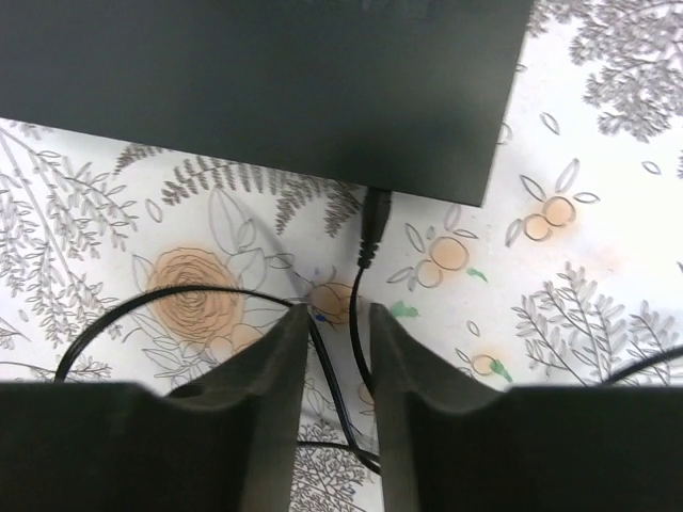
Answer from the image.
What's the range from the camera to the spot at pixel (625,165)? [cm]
12.6
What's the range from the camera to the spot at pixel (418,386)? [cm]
7.7
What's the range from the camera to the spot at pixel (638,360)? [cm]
13.9
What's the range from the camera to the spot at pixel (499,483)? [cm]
3.5
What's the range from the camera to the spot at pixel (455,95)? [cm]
10.6
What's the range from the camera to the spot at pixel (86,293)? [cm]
17.4
